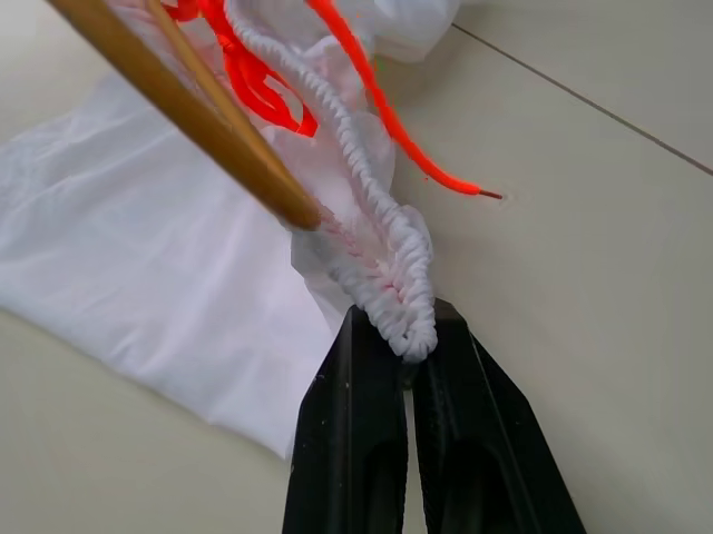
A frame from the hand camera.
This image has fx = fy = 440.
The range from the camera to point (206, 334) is 19.0 cm.
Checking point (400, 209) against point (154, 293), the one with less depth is point (400, 209).
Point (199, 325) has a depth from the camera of 19.3 cm.
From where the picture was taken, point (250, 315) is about 19.6 cm away.
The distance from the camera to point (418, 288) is 7.4 cm.
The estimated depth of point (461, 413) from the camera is 6.1 cm.
